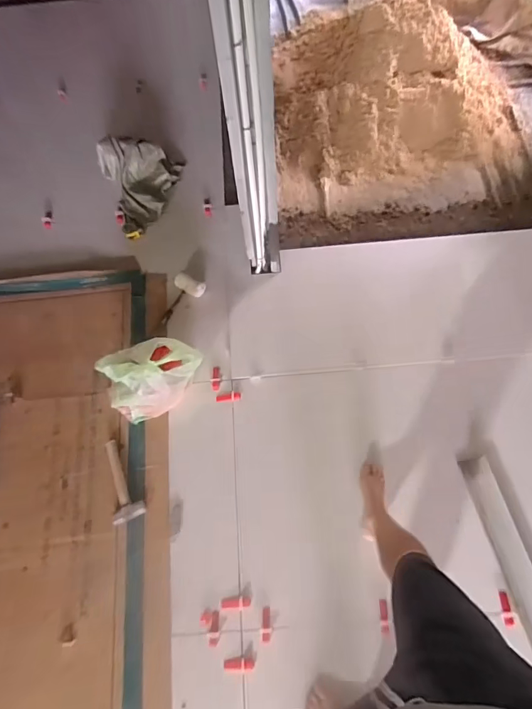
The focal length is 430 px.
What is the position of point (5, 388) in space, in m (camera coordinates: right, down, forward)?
(-0.898, 0.116, 1.489)

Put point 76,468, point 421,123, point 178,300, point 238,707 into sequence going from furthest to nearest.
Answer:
1. point 421,123
2. point 178,300
3. point 76,468
4. point 238,707

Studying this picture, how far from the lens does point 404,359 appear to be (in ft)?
4.715

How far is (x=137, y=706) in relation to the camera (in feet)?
3.700

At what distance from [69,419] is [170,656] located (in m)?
0.773

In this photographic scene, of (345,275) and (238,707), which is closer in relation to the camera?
(238,707)

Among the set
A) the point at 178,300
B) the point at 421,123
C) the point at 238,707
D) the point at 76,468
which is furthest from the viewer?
the point at 421,123

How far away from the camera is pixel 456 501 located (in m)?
1.314

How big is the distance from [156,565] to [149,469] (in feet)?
0.920

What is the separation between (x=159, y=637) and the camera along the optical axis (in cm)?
119.0

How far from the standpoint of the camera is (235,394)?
1444 mm

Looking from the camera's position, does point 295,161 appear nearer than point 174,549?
No

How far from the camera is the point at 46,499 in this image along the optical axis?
1.357 meters

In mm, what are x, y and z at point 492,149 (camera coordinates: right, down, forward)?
(939, -851, 1785)

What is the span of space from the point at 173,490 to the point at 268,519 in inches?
12.22

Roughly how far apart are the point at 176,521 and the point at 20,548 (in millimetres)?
471

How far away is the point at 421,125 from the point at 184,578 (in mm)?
1879

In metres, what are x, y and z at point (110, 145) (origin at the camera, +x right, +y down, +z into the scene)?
(-0.630, -0.845, 1.741)

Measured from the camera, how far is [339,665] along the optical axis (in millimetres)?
1183

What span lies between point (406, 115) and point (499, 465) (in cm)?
138.4

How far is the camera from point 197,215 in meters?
1.767

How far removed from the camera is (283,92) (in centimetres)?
189.8
